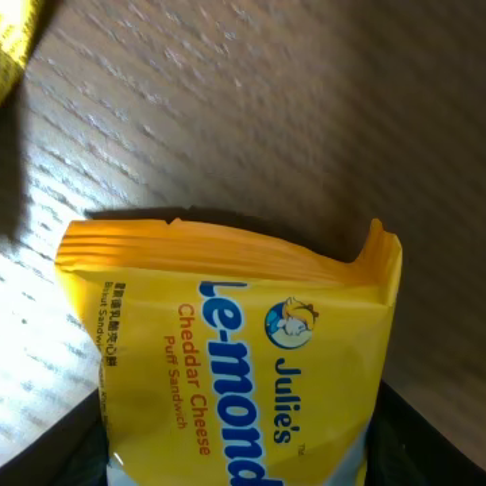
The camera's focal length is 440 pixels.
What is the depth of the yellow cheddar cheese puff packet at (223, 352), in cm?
7.3
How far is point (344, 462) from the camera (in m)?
0.075
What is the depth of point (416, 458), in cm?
6.1
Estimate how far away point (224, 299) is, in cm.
7.0
